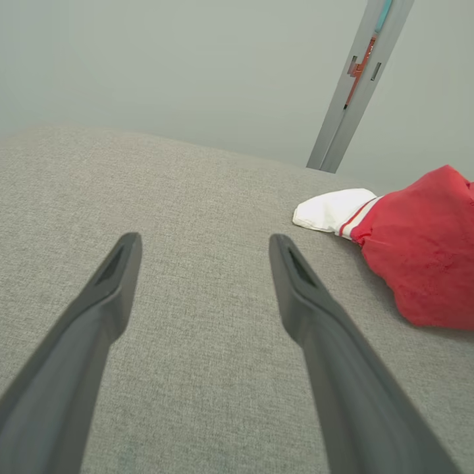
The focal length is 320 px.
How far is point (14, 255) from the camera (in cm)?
24.3
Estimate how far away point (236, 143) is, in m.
0.776
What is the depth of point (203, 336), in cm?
21.2
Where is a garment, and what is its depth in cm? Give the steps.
Pixel: (459, 257)
Edges: (435, 326), (442, 167)
Span in the image = √((442 − 435)² + (326 − 167)²) = 159 px
True span ≈ 11.8 cm
Distance from the camera = focal length × true span / span in the image = 320 × 11.8 / 159 = 23.7 cm
